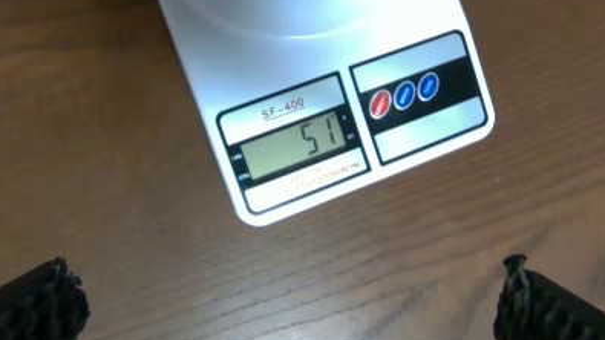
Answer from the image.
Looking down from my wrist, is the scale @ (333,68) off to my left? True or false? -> false
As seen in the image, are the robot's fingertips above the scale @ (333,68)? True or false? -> false
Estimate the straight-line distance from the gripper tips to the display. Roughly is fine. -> 16 cm
